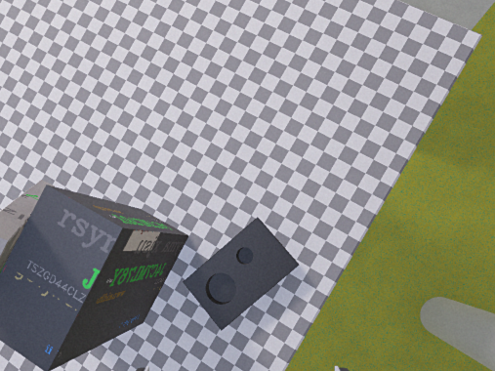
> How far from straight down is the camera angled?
Approximately 12 deg
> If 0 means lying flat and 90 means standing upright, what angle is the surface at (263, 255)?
Approximately 0 deg
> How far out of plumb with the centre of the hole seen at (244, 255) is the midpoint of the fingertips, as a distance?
Approximately 4.5 cm
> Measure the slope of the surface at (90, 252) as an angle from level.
Approximately 0 deg
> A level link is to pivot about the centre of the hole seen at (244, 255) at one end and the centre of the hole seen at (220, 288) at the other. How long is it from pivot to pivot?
Approximately 3.1 cm
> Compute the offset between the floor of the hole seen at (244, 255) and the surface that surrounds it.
Approximately 1.3 cm
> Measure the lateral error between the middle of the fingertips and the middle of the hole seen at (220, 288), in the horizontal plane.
Approximately 3.8 cm
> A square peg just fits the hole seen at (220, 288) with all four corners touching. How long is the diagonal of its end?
Approximately 2.4 cm
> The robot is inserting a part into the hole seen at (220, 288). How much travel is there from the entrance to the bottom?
Approximately 1.1 cm
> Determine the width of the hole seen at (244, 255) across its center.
Approximately 1.3 cm
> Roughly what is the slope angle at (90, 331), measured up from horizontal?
Approximately 90 deg
